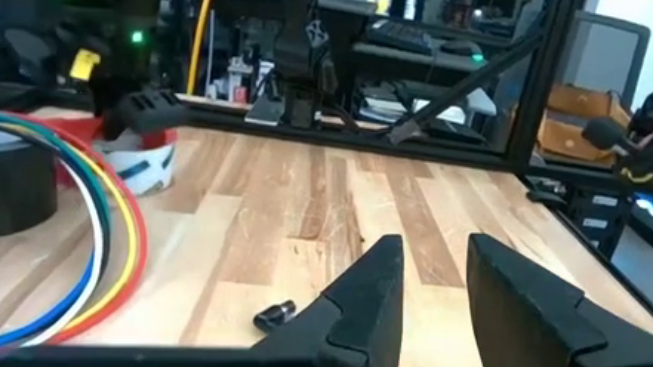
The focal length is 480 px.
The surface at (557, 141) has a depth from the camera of 161.7 cm.
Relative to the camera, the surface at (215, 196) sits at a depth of 54.0 cm.
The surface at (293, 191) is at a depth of 58.2 cm.
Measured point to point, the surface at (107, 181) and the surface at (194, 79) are 75.8 cm apart.
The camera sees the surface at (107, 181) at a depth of 41.5 cm.
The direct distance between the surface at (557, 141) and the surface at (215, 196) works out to 143.9 cm.
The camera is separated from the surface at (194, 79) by 112.6 cm.
